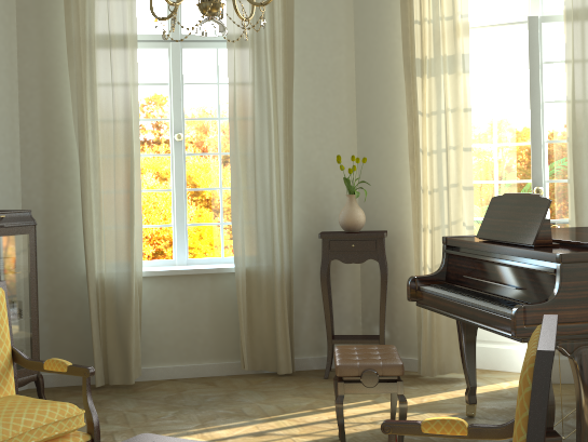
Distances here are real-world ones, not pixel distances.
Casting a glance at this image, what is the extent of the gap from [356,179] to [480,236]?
1812 millimetres

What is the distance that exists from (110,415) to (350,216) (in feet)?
7.74

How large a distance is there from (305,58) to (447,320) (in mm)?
2347

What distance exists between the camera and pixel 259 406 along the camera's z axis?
660 centimetres

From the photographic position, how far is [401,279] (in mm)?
7709

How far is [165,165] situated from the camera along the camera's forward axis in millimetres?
7799

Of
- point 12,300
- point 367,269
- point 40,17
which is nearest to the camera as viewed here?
point 12,300

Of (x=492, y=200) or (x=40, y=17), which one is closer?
(x=492, y=200)

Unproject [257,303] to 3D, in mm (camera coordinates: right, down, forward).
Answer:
(-292, 645, 7576)

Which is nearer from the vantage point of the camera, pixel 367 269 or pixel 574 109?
pixel 574 109

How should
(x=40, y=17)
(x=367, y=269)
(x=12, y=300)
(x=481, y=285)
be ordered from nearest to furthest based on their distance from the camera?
1. (x=481, y=285)
2. (x=12, y=300)
3. (x=40, y=17)
4. (x=367, y=269)

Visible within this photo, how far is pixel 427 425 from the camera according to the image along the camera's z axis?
337 cm

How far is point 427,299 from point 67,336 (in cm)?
296

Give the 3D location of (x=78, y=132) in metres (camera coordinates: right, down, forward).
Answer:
(-1.62, -0.66, 7.10)

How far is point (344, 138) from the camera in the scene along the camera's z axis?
7.82 m

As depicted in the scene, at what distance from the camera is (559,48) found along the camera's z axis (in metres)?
7.06

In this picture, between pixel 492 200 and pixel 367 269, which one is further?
pixel 367 269

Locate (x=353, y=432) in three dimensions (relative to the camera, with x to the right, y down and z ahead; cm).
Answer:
(36, 129, 591)

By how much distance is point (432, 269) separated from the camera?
732cm

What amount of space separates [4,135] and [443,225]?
3.38 metres

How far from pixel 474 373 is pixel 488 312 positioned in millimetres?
1206

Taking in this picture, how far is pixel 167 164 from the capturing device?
25.6 feet

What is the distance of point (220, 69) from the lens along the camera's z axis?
7.87 m
